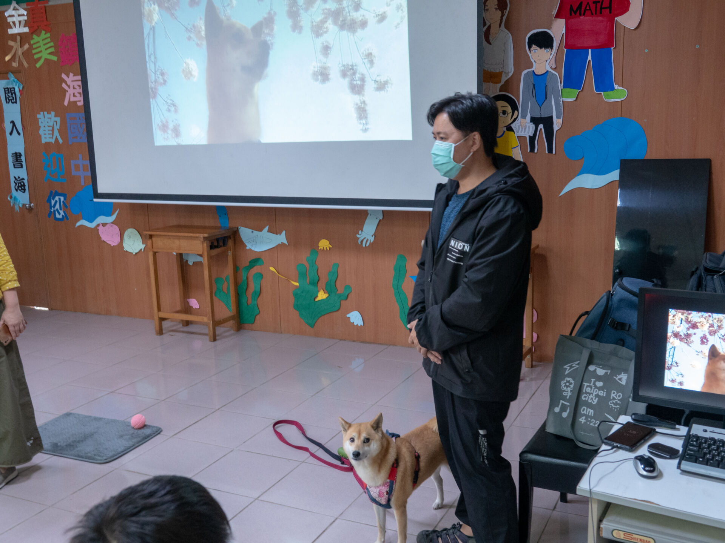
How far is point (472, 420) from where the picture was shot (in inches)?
76.1

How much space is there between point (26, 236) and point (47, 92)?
1291 millimetres

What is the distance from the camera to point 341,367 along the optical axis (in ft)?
13.2

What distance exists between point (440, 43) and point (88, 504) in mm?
2904

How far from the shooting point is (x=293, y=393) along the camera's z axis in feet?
12.0

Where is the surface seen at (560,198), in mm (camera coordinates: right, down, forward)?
(1154, -424, 3732)

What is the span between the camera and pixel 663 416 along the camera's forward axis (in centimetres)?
210

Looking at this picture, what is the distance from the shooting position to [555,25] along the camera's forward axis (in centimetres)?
355

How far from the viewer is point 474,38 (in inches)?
138

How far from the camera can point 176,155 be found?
463 cm

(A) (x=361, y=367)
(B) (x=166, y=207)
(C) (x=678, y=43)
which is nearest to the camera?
(C) (x=678, y=43)

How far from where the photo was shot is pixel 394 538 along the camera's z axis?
2.29 meters

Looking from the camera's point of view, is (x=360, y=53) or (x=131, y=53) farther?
(x=131, y=53)

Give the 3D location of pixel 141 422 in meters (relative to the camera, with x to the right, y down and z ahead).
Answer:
(-1.11, 0.76, 3.22)

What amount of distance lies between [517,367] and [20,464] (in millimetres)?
2254

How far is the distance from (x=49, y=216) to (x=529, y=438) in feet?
14.5

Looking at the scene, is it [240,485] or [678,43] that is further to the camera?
[678,43]

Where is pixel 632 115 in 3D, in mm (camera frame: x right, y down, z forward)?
(1466, -845, 3471)

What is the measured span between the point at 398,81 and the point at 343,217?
1017mm

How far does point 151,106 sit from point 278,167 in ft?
3.84

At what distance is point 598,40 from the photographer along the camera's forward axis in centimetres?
346

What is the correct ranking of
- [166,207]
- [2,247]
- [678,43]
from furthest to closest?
1. [166,207]
2. [678,43]
3. [2,247]

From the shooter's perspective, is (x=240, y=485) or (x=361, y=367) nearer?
(x=240, y=485)
